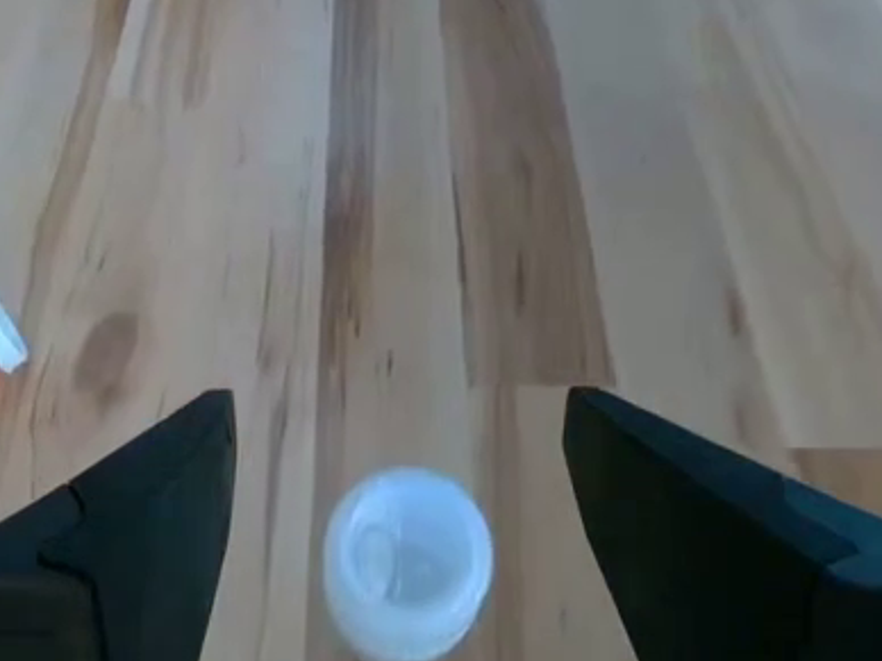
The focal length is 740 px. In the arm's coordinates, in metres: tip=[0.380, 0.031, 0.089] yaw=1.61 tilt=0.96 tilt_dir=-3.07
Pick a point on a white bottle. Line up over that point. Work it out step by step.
White bottle: at (405, 544)
Spot straight below the gripper: (407, 502)
Offset right in the image ≈ -0.001 m
Offset up in the image ≈ -0.008 m
Image right, in the arm's axes = (cos(yaw), sin(yaw)) = (cos(1.61), sin(1.61)) = (-0.039, 0.999)
Image up, in the arm's axes = (-sin(yaw), cos(yaw)) = (-0.999, -0.039)
Move = offset right * image right + offset up * image up = -0.001 * (-0.039, 0.999) + (-0.008) * (-0.999, -0.039) = (0.008, -0.001) m
Target = tip + move = (0.380, 0.031) + (0.008, -0.001) = (0.388, 0.030) m
Length of the move = sqrt(0.008^2 + (-0.001)^2) = 0.008 m
Lined up before the move (within 0.02 m)? 0.008 < 0.02, so yes
